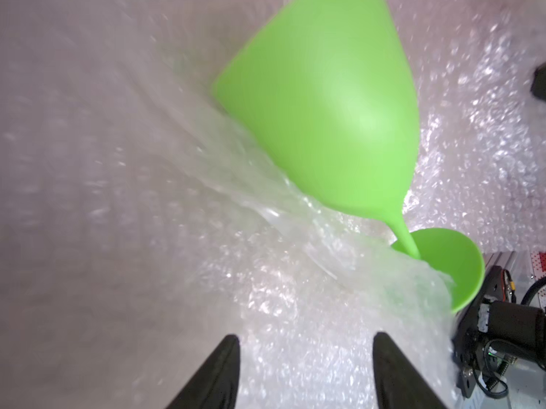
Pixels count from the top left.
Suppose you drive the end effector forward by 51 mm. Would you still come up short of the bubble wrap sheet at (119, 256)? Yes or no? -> No.
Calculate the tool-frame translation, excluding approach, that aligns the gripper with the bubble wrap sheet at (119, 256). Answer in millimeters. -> 82 mm left, 21 mm up.
